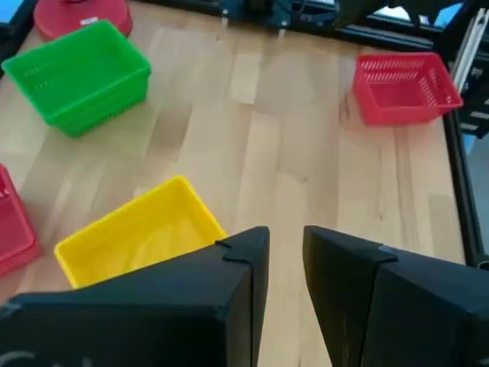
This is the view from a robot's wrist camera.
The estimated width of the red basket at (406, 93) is 16 centimetres.
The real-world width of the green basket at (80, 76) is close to 17 centimetres.
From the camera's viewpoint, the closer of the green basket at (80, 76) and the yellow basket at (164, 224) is the yellow basket.
